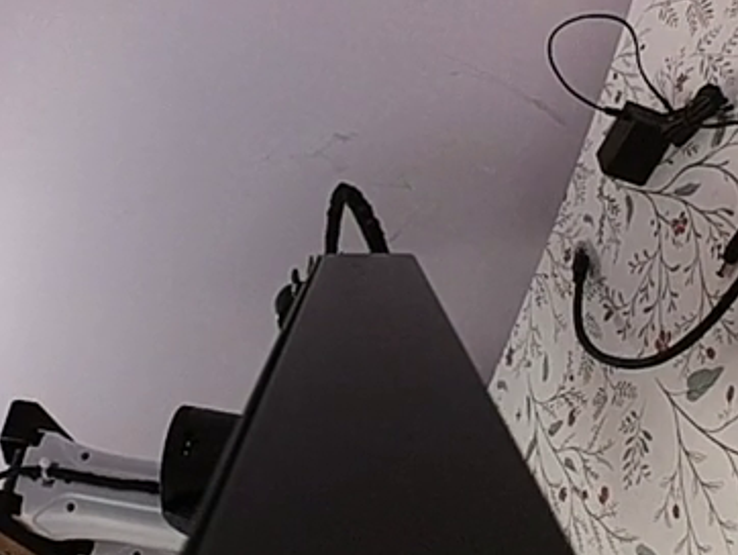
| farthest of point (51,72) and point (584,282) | point (51,72) |
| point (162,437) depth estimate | 765 mm |
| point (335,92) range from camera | 616 mm |
